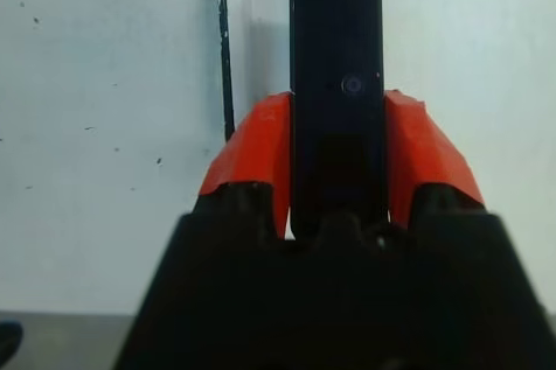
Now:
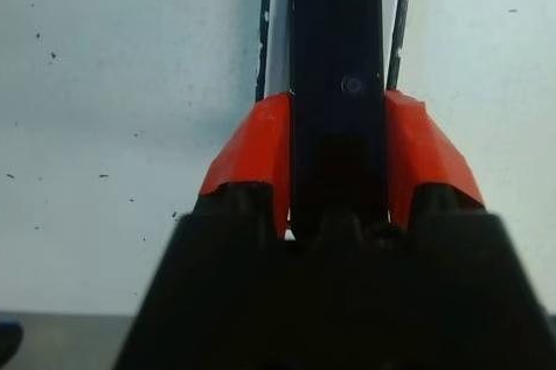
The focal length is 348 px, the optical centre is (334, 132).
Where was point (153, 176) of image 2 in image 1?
[136, 124]
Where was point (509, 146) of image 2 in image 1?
[458, 62]
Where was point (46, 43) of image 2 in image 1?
[27, 9]
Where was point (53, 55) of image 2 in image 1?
[34, 19]
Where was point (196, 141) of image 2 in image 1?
[173, 86]
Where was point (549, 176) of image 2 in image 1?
[499, 87]
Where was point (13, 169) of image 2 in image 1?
[2, 132]
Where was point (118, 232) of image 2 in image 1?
[107, 183]
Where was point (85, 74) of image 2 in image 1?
[65, 33]
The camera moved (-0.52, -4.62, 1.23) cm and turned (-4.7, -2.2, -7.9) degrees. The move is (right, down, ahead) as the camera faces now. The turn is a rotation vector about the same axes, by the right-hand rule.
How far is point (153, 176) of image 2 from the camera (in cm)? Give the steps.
In image 1: (136, 124)
Lens distortion: small
Corrected for the turn = (136, 124) rotated by (4.7, 2.2, 7.9) degrees = (157, 70)
Shift in y = 70 - 176 = -106 px
Pixels from centre = 70 - 132 = -62 px
Depth = (focal length * move down - pixels from centre * move ahead) / shift = (348 * (-4.62) - (-62) * 1.23) / (-106) = (-1607.76 - (-76.26)) / (-106) = -1531.5 / (-106) = 14.4 cm
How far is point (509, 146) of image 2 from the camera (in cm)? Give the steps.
In image 1: (458, 62)
Lens distortion: small
Corrected for the turn = (458, 62) rotated by (4.7, 2.2, 7.9) degrees = (486, 50)
Shift in y = 50 - 146 = -96 px
Pixels from centre = 50 - 132 = -82 px
Depth = (focal length * move down - pixels from centre * move ahead) / shift = (348 * (-4.62) - (-82) * 1.23) / (-96) = (-1607.76 - (-100.86)) / (-96) = -1506.9 / (-96) = 15.7 cm
